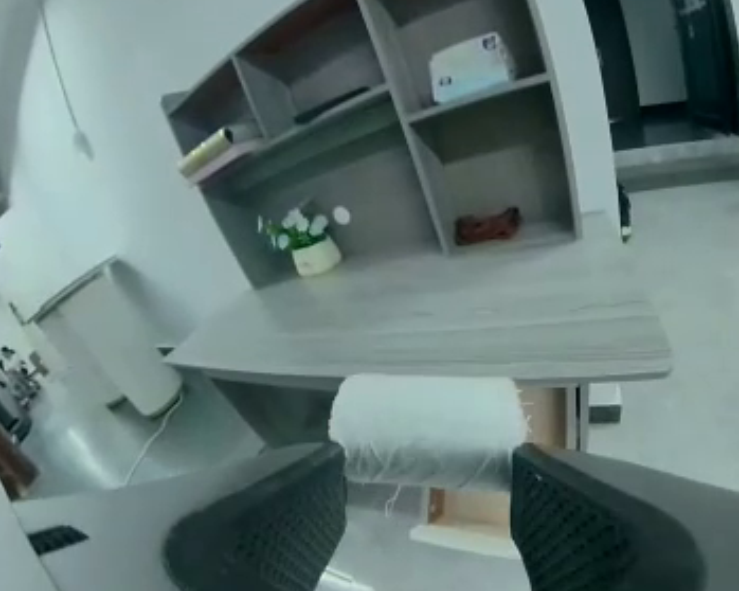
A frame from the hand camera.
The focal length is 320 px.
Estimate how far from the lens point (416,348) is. 15.7 in
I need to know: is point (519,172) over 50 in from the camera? no
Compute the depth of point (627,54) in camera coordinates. 74.3 in
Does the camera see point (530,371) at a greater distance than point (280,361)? no
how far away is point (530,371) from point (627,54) 140.0 in
